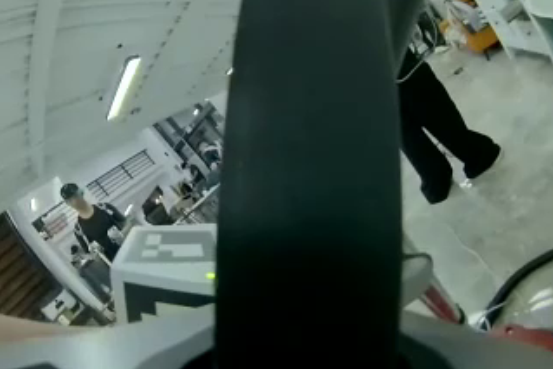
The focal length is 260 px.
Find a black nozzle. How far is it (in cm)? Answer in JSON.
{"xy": [309, 146], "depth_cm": 7.8}
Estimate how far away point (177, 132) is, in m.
5.269
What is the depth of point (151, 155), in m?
5.333
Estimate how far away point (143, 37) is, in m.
2.790
